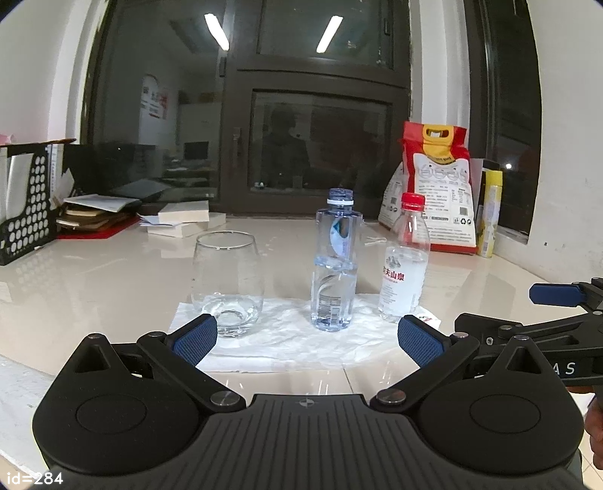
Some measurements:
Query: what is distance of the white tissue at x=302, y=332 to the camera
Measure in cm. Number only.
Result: 34.2
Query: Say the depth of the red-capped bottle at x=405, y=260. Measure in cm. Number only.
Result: 34.3
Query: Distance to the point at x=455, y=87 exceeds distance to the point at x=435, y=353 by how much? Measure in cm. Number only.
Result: 73.8
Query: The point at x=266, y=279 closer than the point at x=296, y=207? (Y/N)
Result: Y
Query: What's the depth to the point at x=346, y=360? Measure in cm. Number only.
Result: 29.2
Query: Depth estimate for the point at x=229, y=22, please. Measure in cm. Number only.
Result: 78.5
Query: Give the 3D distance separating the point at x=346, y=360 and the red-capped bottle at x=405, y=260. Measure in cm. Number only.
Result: 14.4
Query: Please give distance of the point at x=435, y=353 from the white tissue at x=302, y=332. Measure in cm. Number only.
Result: 25.3
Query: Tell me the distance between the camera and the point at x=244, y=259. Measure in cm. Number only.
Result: 30.1
